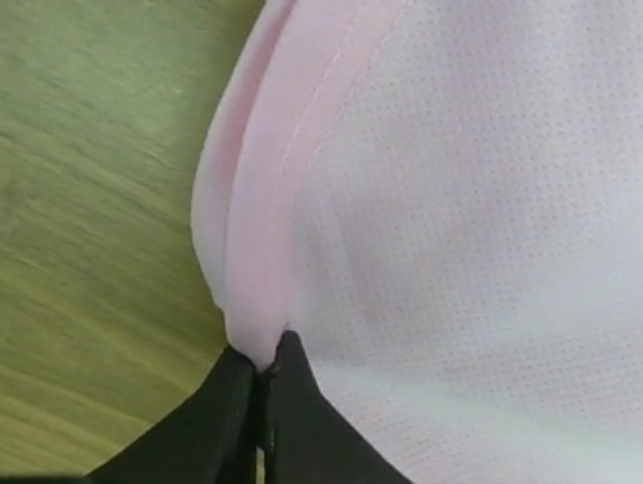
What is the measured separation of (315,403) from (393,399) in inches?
2.30

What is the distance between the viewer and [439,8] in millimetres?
127

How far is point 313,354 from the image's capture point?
15.4cm

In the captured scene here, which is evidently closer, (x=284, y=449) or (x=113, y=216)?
(x=284, y=449)

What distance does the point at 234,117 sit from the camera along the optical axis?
0.13 m

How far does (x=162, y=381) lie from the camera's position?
15.8 cm

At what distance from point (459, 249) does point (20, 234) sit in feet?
0.27

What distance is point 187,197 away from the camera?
14.1 centimetres

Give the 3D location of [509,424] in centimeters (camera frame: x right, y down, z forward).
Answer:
(4.0, 3.9, 16.2)

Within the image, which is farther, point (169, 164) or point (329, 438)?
point (169, 164)

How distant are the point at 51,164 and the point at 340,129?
0.05 meters

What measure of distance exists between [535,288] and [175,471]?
8.6 centimetres

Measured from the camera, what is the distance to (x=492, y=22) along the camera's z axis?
5.02 inches

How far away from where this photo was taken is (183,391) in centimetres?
15.9

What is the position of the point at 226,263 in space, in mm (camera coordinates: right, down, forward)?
(-18, 4, 141)

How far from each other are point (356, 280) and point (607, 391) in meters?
0.06

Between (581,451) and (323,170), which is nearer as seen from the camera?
(323,170)

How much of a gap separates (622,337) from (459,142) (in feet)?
0.17

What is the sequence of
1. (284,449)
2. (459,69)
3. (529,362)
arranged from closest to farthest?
(284,449) < (459,69) < (529,362)

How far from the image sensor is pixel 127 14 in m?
0.13

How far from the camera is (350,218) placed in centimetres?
14.0

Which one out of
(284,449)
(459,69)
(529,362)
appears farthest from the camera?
(529,362)

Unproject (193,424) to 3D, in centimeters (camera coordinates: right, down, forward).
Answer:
(-1.6, 2.3, 9.5)
